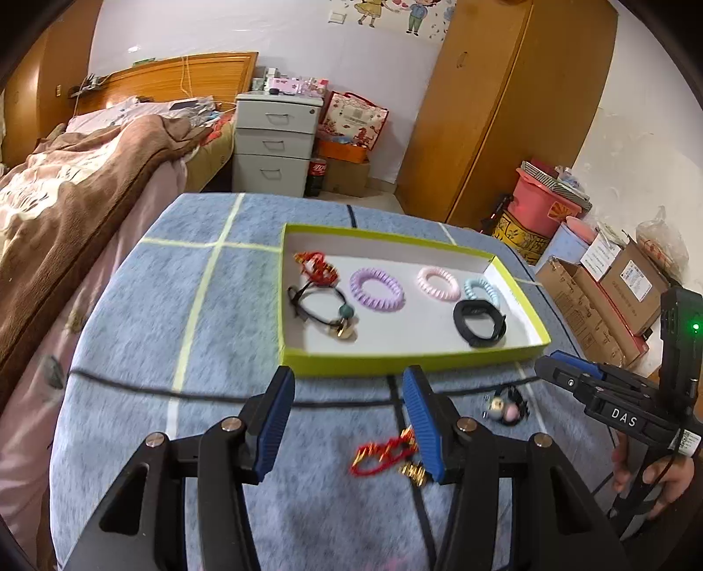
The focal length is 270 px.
lens-to-drawer cabinet @ (275, 145) distance:
1.084 m
the green-rimmed tray @ (395, 363) depth estimate:
0.186 m
deeper object, the point at (445, 491) vs the bead @ (323, 307):
the bead @ (323, 307)
